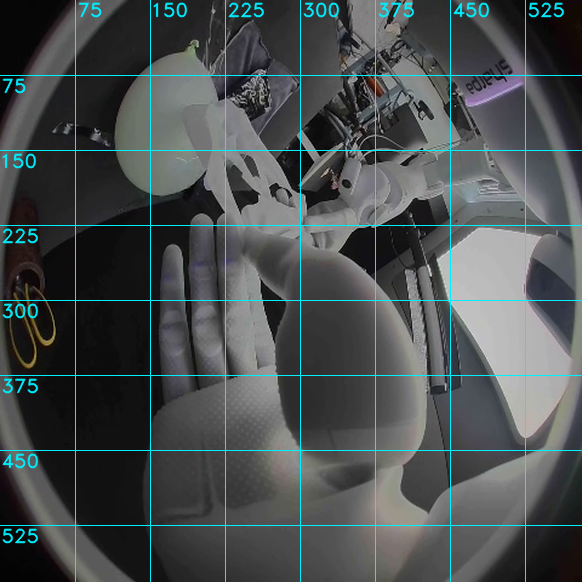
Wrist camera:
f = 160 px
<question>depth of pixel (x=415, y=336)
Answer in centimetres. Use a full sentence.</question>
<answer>The distance between the camera and pixel (x=415, y=336) comes out to 40.2 centimetres.</answer>
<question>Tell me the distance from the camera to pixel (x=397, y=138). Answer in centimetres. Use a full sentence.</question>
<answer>The estimated depth of pixel (x=397, y=138) from the camera is 91.8 centimetres.</answer>
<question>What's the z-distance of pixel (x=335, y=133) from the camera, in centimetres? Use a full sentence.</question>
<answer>The camera sees pixel (x=335, y=133) at a depth of 136.0 centimetres.</answer>
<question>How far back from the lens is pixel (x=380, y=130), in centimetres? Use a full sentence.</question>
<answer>Seen from the camera, pixel (x=380, y=130) lies at a depth of 97.7 centimetres.</answer>
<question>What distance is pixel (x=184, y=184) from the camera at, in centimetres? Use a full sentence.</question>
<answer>Pixel (x=184, y=184) sits 20.7 centimetres from the camera.</answer>
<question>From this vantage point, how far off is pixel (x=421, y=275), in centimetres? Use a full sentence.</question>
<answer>In this image, the depth of pixel (x=421, y=275) is roughly 46.3 centimetres.</answer>
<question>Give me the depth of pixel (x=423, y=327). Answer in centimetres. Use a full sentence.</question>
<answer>The distance between the camera and pixel (x=423, y=327) comes out to 40.2 centimetres.</answer>
